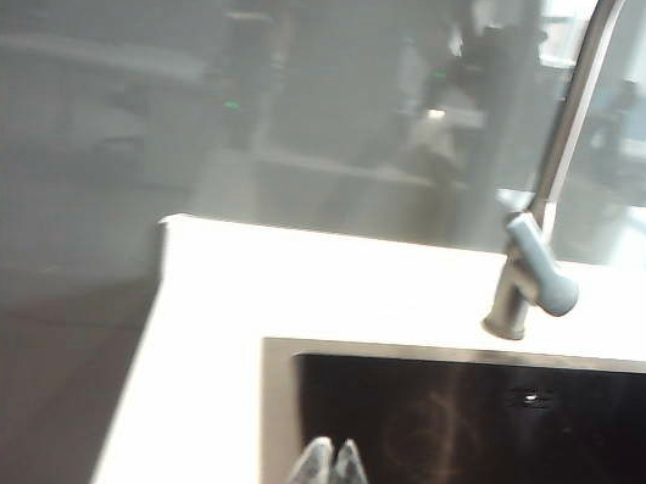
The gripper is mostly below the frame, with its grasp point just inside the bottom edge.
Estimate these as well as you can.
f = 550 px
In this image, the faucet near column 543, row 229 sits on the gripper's right.
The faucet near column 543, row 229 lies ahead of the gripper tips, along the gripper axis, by 392 mm.
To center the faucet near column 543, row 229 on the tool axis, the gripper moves 149 mm right and 159 mm down.
